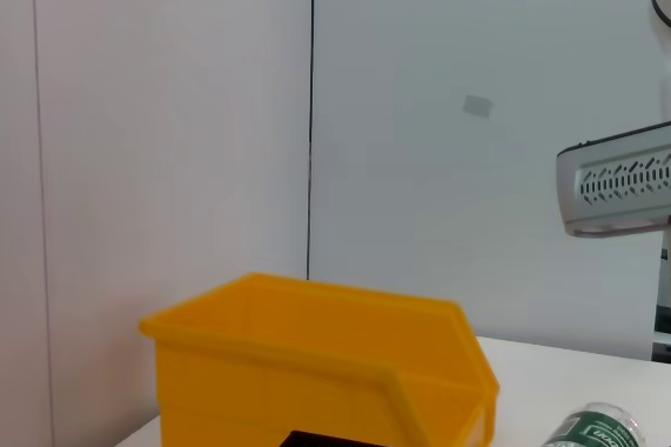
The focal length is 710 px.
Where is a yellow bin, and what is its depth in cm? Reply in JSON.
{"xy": [267, 357], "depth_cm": 44.5}
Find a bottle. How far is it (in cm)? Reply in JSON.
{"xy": [596, 445], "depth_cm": 46.2}
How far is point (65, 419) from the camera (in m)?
0.526
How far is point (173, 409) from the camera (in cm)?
48.6
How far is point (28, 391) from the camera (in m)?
0.492
